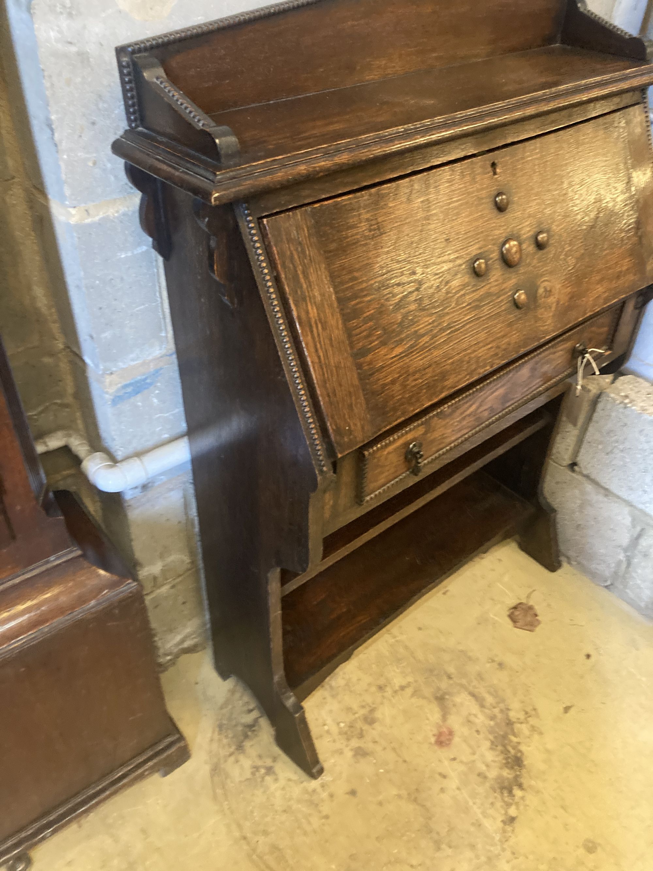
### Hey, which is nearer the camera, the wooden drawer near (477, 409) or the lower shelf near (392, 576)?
The wooden drawer

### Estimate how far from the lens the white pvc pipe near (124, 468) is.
1.29 meters

